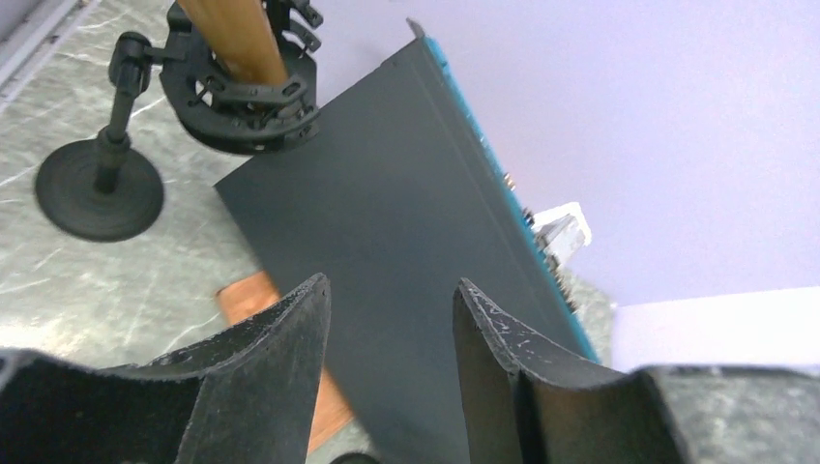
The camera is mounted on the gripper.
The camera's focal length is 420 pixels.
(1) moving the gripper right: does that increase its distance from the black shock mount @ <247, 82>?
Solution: Yes.
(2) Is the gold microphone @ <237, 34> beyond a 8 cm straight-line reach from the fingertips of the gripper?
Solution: Yes.
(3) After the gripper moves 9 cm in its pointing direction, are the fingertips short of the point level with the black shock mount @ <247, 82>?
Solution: Yes.
